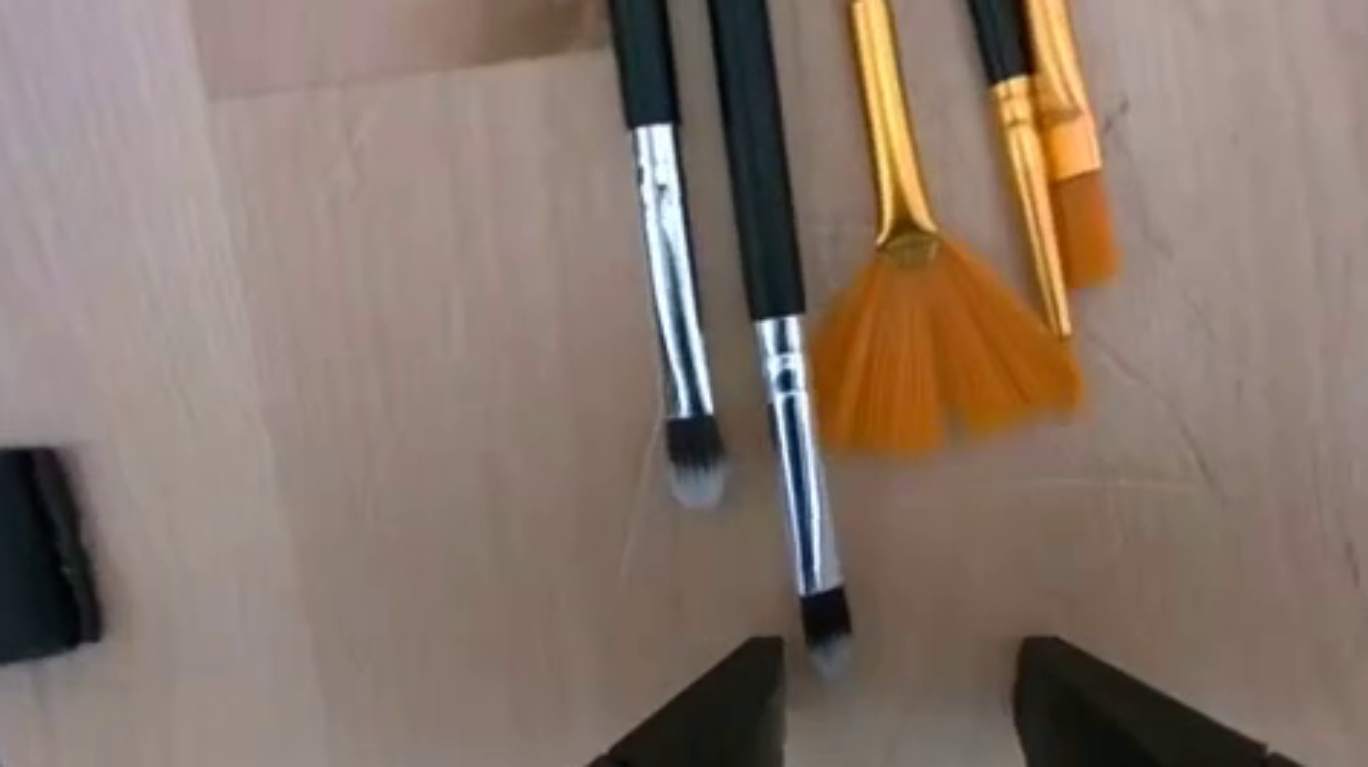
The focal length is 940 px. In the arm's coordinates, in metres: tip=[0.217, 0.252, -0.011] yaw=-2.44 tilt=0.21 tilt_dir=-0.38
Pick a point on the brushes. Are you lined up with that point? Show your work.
Brushes: at (774, 272)
Going straight down, the gripper lands at: (903, 673)
Error right in the image ≈ -0.013 m
Error up in the image ≈ 0.045 m
Image right, in the arm's axes = (cos(yaw), sin(yaw)) = (cos(-2.44), sin(-2.44)) = (-0.764, -0.645)
Image up, in the arm's axes = (-sin(yaw), cos(yaw)) = (0.645, -0.764)
Move = error right · image right + error up · image up = -0.013 · (-0.764, -0.645) + 0.045 · (0.645, -0.764) = (0.039, -0.026) m
Target = tip + move = (0.217, 0.252) + (0.039, -0.026) = (0.256, 0.226) m
Distance to move = √(0.039² + (-0.026)²) = 0.047 m
Lined up (within 0.02 m)? 0.047 ≥ 0.02, so no
